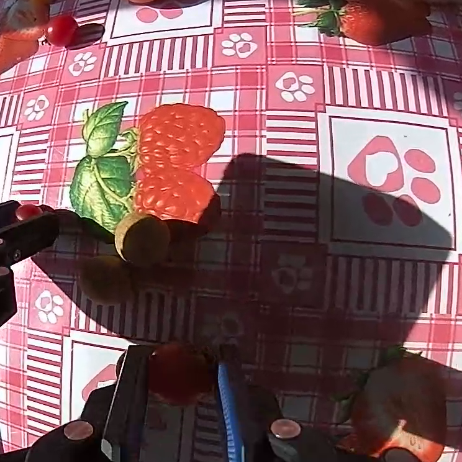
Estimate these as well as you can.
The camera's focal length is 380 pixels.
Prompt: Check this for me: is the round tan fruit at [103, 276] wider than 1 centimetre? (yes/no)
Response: Yes

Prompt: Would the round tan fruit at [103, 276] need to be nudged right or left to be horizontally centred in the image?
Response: Right

